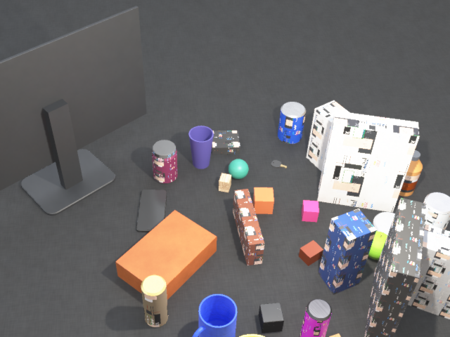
Input: Compute the depth of the spot at pixel column 16, row 95 in camera coordinates. In cm, please. Reply in plain English.
Output: The depth is 135 centimetres.
Input: Between the block at column 263, row 200 and the spot at pixel column 4, row 31, which is further from where the shot was taken? Reply in plain English.
Output: I think the spot at pixel column 4, row 31.
Input: How far is the block at column 263, row 200 to the cup at column 201, row 145? In cm, please. Reply in plain English.
Output: It's about 23 centimetres.
Input: Compare the depth of the spot at pixel column 36, row 260 and the spot at pixel column 85, row 166; which is closer to the camera? Reply in plain English.
Output: The spot at pixel column 36, row 260 is nearer.
Input: Compute the depth of the cup at column 201, row 145 in camera coordinates. In cm, please. Reply in plain English.
Output: The camera is 162 centimetres from the cup at column 201, row 145.
Input: If I'm looking through this camera, how far away is the box at column 248, row 227? In cm, please. Reply in plain English.
Output: I'd say 143 centimetres.
Input: Give the depth of the spot at pixel column 174, row 201 relative to the camera. In cm, please. Reply in plain English.
Output: Estimated at 160 centimetres.
Input: How far away does the spot at pixel column 144, row 180 sit from the point where this was shot? In cm, please. Reply in plain English.
Output: I'd say 165 centimetres.
